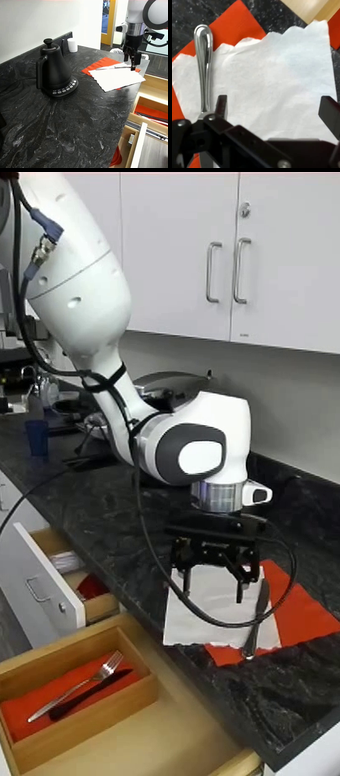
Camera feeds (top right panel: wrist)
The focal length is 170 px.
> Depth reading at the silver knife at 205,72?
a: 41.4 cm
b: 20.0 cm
b
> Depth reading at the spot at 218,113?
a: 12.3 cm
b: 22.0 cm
a
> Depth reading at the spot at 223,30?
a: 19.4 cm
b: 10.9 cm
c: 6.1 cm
a
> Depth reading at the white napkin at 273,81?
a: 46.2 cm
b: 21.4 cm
b
